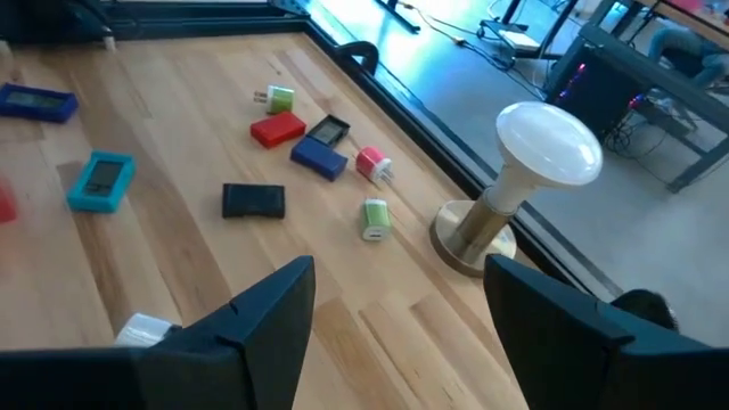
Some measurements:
1. On which side, left or right, of the fingers is the blue block near x=312, y=154?
a: right
b: left
b: left
